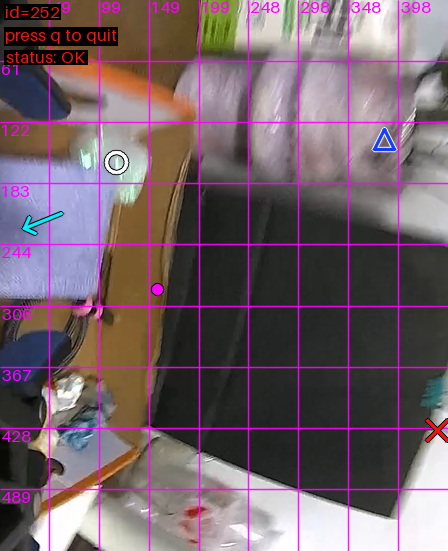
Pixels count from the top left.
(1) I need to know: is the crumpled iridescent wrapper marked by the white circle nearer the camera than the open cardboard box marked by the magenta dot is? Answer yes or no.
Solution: Yes.
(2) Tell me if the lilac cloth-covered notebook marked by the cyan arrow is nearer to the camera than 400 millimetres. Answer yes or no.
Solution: Yes.
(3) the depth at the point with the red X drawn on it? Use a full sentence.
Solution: Seen from the camera, the point with the red X drawn on it lies at a depth of 426 millimetres.
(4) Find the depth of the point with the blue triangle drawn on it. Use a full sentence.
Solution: The point with the blue triangle drawn on it is at a depth of 332 millimetres.
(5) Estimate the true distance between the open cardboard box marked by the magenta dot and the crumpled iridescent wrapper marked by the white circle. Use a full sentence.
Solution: The distance of the open cardboard box marked by the magenta dot from the crumpled iridescent wrapper marked by the white circle is about 120 millimetres.
